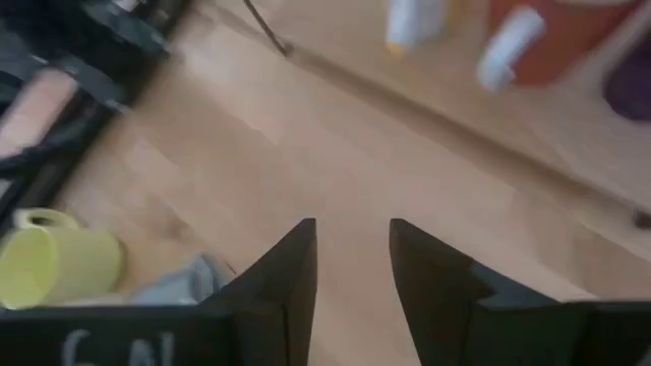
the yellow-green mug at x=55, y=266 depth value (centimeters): 32.6
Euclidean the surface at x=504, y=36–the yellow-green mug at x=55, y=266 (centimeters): 43.5
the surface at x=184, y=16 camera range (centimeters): 47.1
